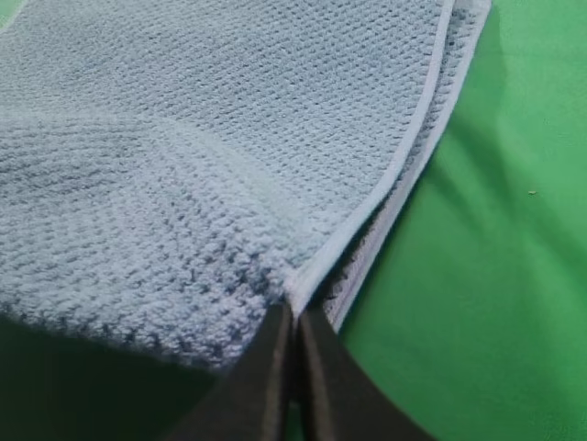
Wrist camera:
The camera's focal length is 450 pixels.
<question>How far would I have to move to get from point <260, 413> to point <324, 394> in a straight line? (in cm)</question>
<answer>Approx. 1.3cm</answer>
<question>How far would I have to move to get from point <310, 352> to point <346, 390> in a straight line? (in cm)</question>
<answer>Approx. 1.6cm</answer>
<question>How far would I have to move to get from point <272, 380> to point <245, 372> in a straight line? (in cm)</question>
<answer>Approx. 0.6cm</answer>
